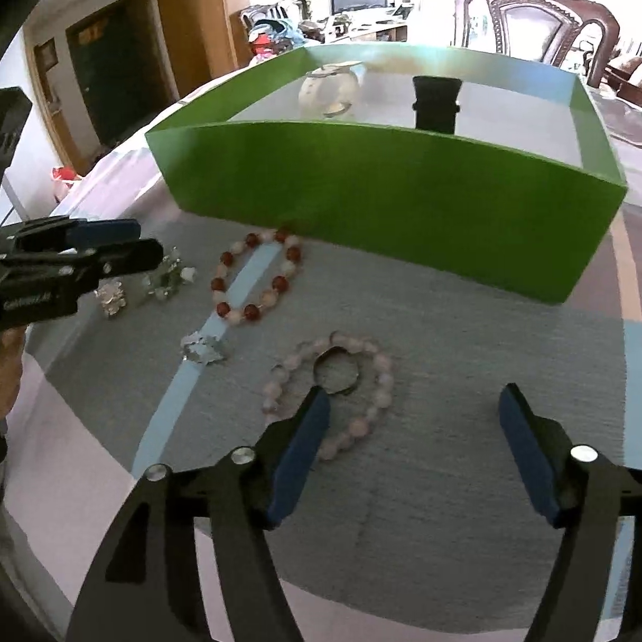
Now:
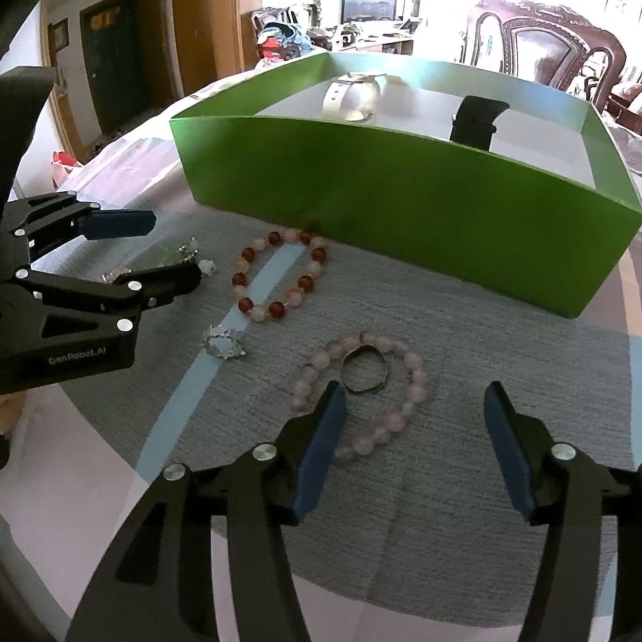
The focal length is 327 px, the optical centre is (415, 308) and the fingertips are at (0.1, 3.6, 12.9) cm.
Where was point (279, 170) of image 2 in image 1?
[250, 173]
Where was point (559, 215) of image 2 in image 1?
[531, 196]
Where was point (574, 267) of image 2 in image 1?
[555, 250]
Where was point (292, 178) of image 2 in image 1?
[262, 180]
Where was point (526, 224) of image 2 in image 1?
[497, 208]
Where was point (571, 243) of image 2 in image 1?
[549, 224]
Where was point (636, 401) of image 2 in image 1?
[632, 393]
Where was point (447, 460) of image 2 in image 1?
[420, 463]
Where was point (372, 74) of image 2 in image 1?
[347, 64]
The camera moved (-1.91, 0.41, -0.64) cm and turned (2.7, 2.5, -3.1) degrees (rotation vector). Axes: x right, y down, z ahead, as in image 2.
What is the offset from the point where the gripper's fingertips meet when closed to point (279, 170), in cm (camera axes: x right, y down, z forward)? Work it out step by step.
Same point in image 1: (250, 173)
Lens distortion: too large to triangulate
Depth ≈ 15.1 cm
Right of the camera ≈ -7.2 cm
Down from the camera ≈ -7.3 cm
Offset = (right, down, depth) − fingertips = (-7.2, -7.3, 15.1) − (0.1, 3.6, 12.9) = (-7.3, -10.9, 2.2) cm
Between the fingers? no
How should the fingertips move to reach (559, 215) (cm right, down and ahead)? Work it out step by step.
Same point in image 1: (531, 196)
Lens distortion: too large to triangulate
Depth ≈ 12.1 cm
Right of the camera ≈ 5.9 cm
Down from the camera ≈ -3.8 cm
Offset = (right, down, depth) − fingertips = (5.9, -3.8, 12.1) − (0.1, 3.6, 12.9) = (5.8, -7.4, -0.8) cm
Between the fingers? no
